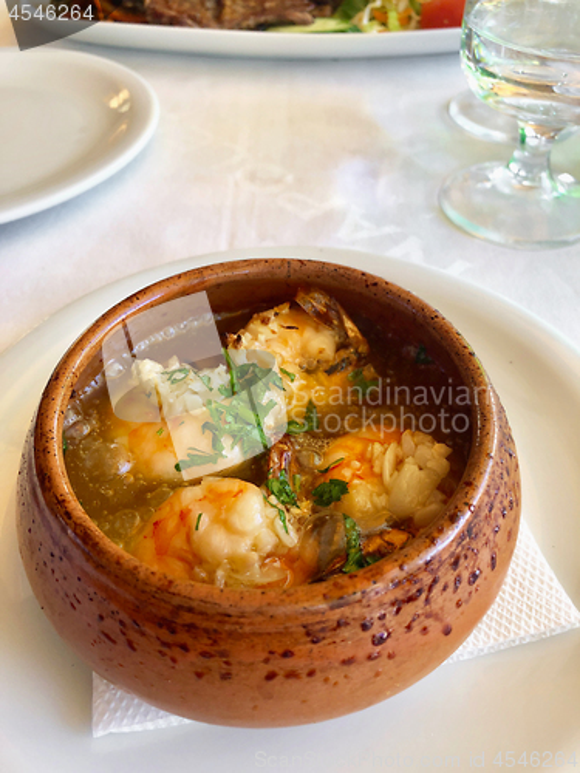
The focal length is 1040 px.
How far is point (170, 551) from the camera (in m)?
0.307
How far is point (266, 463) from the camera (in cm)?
34.1
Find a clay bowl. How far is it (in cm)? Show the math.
Pixel: (297, 622)
Endpoints: (42, 603), (515, 487)
Span in the image = sqrt((515 - 42)^2 + (603 - 487)^2) = 487 px
Physical span ≈ 13.2 cm
Depth = focal length * physical span / span in the image = 1040 * 13.2 / 487 = 28.2 cm
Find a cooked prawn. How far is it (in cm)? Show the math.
Pixel: (217, 535)
Endpoints: (139, 532), (296, 538)
Span in the image = sqrt((296 - 139)^2 + (538 - 532)^2) = 157 px
Physical span ≈ 4.6 cm
Depth = focal length * physical span / span in the image = 1040 * 4.6 / 157 = 30.5 cm
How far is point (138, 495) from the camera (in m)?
0.338
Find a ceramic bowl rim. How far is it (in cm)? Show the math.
Pixel: (252, 597)
Endpoints: (34, 453), (484, 481)
Span in the image = sqrt((484 - 34)^2 + (481 - 453)^2) = 451 px
Physical span ≈ 12.2 cm
Depth = focal length * physical span / span in the image = 1040 * 12.2 / 451 = 28.1 cm
